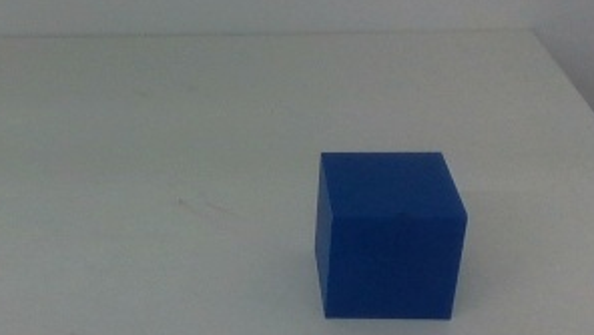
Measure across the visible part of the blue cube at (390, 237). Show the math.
Real span ≈ 6.9 cm
Edges: (389, 317), (392, 152)
Span in pixels = sqrt((392 - 389)^2 + (317 - 152)^2) = 165 px
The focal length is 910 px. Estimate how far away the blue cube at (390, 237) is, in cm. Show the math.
Distance = focal length * real span / span in pixels = 910 * 6.9 / 165 = 38.1 cm
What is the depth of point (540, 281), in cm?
39.6
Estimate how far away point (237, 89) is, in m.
0.562
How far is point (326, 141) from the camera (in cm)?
50.5
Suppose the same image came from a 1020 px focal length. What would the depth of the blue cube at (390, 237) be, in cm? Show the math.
Distance = focal length * real span / span in pixels = 1020 * 6.9 / 165 = 42.7 cm
